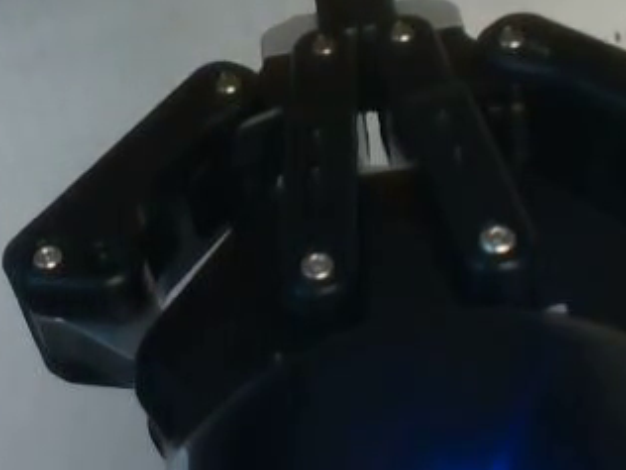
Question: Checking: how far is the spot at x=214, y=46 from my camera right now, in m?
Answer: 0.407 m.

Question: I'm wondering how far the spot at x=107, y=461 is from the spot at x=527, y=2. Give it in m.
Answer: 0.221 m.

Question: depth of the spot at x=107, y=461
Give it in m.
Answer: 0.448 m.

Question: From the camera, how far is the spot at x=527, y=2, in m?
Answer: 0.397 m.

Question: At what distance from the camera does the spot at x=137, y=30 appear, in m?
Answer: 0.407 m.

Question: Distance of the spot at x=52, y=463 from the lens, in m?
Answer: 0.450 m.

